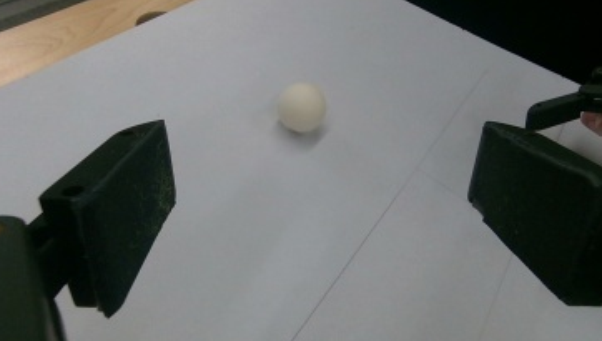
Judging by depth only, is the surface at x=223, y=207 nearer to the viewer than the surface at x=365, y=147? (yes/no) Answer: yes
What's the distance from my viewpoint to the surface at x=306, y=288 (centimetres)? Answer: 22.8 centimetres
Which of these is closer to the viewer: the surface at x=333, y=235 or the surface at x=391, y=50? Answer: the surface at x=333, y=235
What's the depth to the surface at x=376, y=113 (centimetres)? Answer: 33.6 centimetres
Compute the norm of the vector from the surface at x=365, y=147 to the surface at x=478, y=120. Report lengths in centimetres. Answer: 13.1 centimetres
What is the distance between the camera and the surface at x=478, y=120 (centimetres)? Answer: 35.3 centimetres
